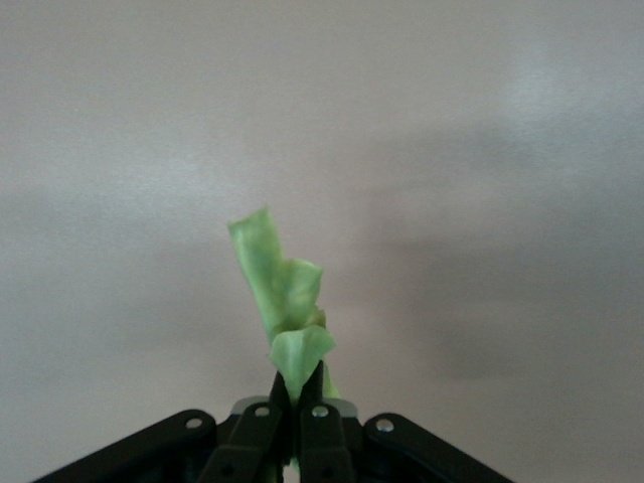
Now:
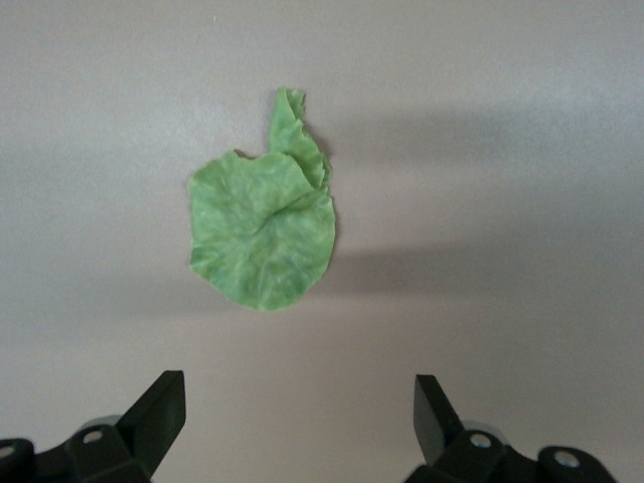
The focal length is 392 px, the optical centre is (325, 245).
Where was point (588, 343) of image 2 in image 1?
[469, 383]
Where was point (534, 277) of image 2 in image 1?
[403, 321]
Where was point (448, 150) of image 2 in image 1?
[298, 207]
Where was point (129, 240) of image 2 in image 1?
[21, 309]
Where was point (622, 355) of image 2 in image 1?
[505, 393]
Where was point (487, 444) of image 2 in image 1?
on the gripper
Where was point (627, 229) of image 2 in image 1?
[485, 269]
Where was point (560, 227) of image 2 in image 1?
[420, 272]
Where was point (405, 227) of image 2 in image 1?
hidden
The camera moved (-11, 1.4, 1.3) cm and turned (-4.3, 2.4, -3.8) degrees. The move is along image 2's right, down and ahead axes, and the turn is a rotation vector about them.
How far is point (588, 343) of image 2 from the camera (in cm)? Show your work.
Same point in image 1: (469, 383)
Lens distortion: small
With the camera's turn undone = (469, 383) rotated by (4.3, -2.4, 3.8) degrees = (439, 357)
Parallax in x = 439 − 588 = -149 px
Pixels from centre = 439 − 325 = 114 px
Depth = (focal length × move right − pixels from centre × move ahead) ÷ parallax = (392 × (-11) − 114 × 1.3) ÷ (-149) = (-4312 − 148.2) ÷ (-149) = -4460.2 ÷ (-149) = 29.9 cm
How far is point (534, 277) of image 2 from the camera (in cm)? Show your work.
Same point in image 1: (403, 321)
Lens distortion: small
With the camera's turn undone = (403, 321) rotated by (4.3, -2.4, 3.8) degrees = (381, 295)
Parallax in x = 381 − 534 = -153 px
Pixels from centre = 381 − 325 = 56 px
Depth = (focal length × move right − pixels from centre × move ahead) ÷ parallax = (392 × (-11) − 56 × 1.3) ÷ (-153) = (-4312 − 72.8) ÷ (-153) = -4384.8 ÷ (-153) = 28.7 cm
